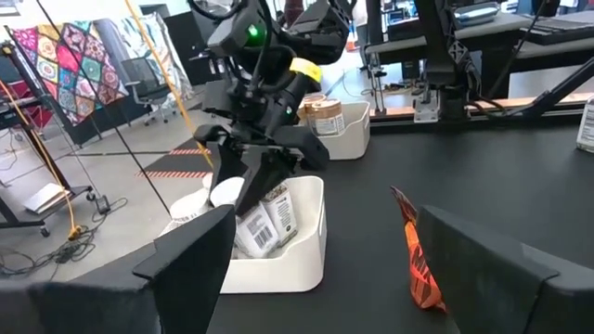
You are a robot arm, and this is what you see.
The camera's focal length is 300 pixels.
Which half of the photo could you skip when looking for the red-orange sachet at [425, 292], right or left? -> left
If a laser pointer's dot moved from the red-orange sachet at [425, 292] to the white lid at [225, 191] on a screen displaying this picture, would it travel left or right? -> left
